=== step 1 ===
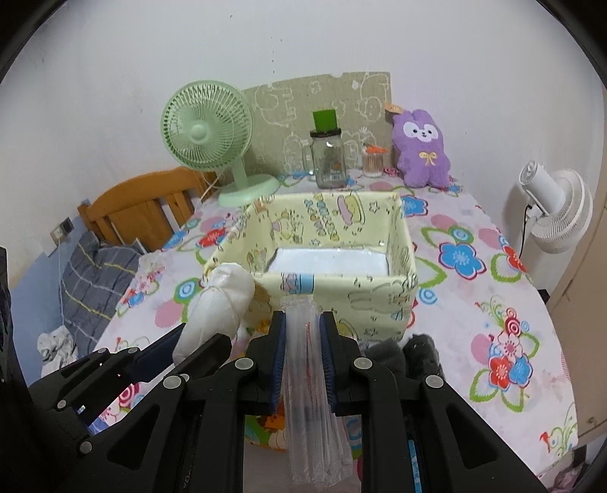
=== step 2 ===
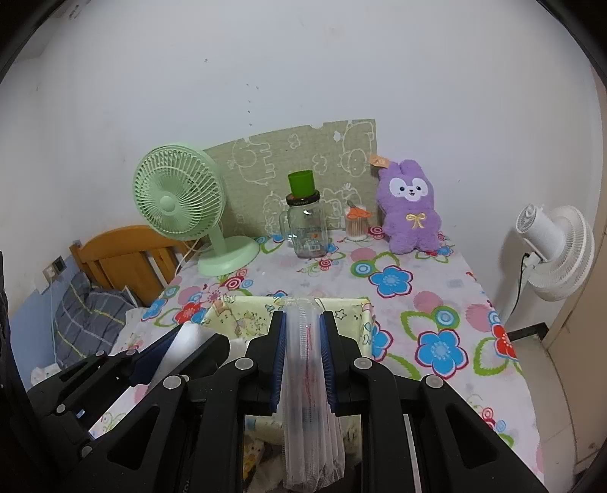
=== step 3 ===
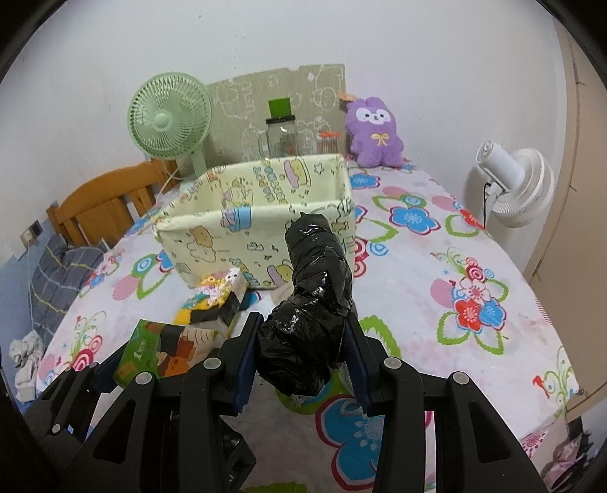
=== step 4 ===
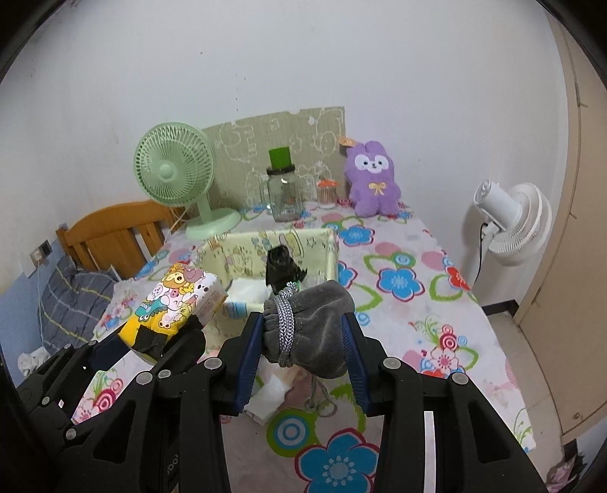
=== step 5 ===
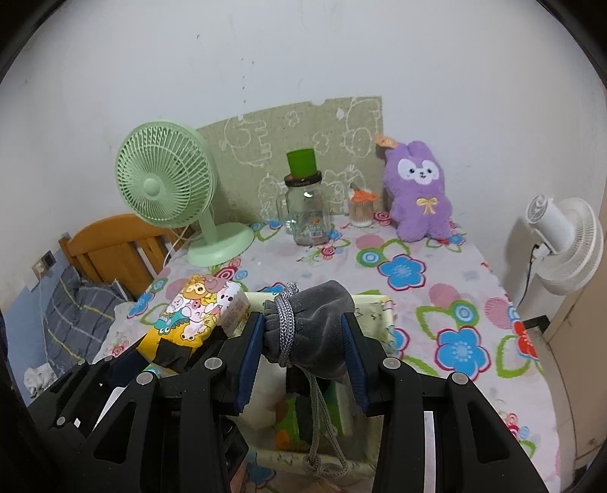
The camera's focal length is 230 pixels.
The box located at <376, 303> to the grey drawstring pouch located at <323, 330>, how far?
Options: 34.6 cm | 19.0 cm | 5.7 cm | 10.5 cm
10.5 cm

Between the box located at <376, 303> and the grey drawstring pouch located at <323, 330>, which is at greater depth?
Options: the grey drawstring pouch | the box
the box

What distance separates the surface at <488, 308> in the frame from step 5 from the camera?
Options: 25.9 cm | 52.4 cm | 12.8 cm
25.9 cm

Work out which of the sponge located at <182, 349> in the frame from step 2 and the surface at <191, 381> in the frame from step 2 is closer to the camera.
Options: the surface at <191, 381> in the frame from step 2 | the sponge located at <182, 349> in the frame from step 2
the surface at <191, 381> in the frame from step 2

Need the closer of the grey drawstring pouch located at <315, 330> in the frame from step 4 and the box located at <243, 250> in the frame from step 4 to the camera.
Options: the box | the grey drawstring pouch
the grey drawstring pouch

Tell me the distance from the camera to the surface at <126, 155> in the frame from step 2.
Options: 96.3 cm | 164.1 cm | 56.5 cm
56.5 cm

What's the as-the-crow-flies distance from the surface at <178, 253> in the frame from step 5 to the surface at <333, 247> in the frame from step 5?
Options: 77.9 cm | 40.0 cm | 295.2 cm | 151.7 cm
40.0 cm

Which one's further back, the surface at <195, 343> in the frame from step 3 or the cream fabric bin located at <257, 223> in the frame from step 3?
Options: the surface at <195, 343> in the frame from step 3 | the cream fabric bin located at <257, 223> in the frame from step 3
the cream fabric bin located at <257, 223> in the frame from step 3

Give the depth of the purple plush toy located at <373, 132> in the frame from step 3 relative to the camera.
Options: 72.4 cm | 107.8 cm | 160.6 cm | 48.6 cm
48.6 cm

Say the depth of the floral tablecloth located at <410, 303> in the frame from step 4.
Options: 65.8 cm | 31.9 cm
31.9 cm

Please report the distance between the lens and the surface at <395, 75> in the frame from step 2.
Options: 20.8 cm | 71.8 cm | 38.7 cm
38.7 cm

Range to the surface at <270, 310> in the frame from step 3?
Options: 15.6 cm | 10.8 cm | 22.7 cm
22.7 cm

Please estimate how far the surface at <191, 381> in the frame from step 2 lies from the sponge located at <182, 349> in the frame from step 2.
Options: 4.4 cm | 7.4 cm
7.4 cm

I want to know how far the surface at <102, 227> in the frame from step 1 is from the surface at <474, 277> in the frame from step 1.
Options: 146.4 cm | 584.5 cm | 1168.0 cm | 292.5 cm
146.4 cm

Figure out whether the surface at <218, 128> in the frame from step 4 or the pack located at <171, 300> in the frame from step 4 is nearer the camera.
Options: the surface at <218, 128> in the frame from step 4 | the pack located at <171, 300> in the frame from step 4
the pack located at <171, 300> in the frame from step 4

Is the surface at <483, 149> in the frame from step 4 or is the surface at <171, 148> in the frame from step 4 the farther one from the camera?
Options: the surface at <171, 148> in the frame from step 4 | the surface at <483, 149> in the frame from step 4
the surface at <483, 149> in the frame from step 4

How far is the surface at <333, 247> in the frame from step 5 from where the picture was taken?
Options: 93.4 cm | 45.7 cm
45.7 cm

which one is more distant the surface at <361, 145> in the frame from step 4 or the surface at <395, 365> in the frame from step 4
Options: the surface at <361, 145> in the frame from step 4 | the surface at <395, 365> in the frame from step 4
the surface at <361, 145> in the frame from step 4

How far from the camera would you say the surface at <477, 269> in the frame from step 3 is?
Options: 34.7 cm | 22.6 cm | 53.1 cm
22.6 cm

